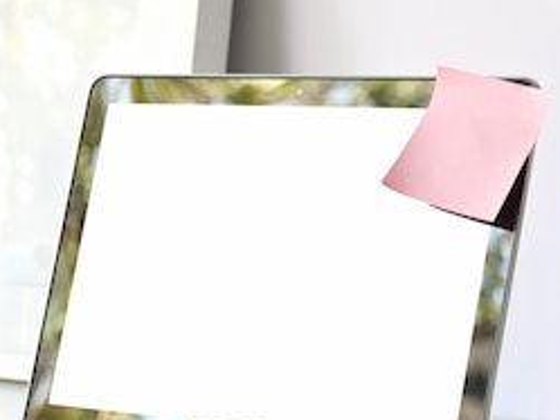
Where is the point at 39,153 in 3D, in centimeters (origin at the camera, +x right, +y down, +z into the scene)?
(-18, -4, 137)

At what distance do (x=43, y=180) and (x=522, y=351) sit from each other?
0.39 metres

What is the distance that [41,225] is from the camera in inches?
53.7

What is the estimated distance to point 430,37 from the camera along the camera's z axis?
4.16 feet

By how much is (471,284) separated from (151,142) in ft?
0.76

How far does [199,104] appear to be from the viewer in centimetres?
106

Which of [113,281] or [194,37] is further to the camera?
[194,37]

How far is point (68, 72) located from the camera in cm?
137

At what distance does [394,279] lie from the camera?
0.96 metres

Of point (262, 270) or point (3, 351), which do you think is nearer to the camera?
point (262, 270)

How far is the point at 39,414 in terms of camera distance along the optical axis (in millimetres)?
1031

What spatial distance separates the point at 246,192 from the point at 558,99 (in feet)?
0.96

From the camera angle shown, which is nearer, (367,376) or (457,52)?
(367,376)

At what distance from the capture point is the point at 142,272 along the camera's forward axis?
1036 mm

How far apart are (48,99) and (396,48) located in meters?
0.28

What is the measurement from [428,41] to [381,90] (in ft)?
0.90

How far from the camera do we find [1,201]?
4.57ft

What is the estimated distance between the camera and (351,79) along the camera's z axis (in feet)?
3.33

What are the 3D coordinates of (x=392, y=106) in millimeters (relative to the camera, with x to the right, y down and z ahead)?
(62, -57, 997)

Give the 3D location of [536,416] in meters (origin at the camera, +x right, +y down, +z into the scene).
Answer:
(0.17, 0.14, 1.23)

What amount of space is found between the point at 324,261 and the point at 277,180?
61mm
